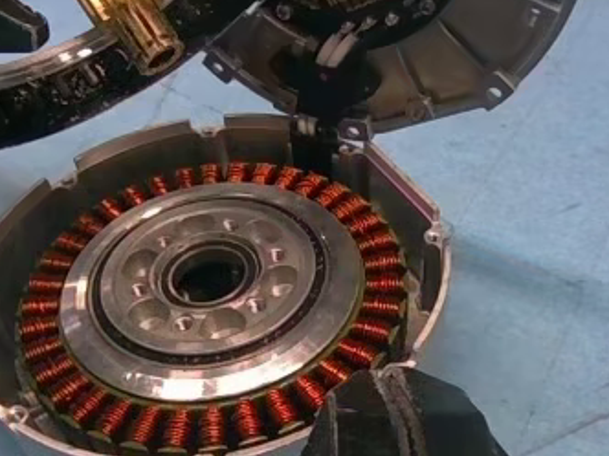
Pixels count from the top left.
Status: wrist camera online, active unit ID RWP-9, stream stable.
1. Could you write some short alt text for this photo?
Opened metal motor casing with copper coils arranged in a ring, on a blue surface.
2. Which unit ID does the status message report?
The status message reports unit ID RWP-9.
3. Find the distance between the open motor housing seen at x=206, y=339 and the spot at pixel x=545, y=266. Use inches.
3.7 in
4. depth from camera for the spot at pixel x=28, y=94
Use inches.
5.0 in
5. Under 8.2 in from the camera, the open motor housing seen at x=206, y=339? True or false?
true
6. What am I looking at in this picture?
It shows an opened-up electric motor, with a ring of copper-wire coils sitting in a metal casing on a light blue surface.
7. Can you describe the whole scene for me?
An angular metal casing lies open on a light blue surface, showing a circle of copper windings around a shiny metal disc with a hole in its center. Another metal piece with mounting tabs sits behind it, and part of a dark ring with a brass-colored fitting shows at the upper left. A dark gripper-like shape pokes in from the bottom edge.
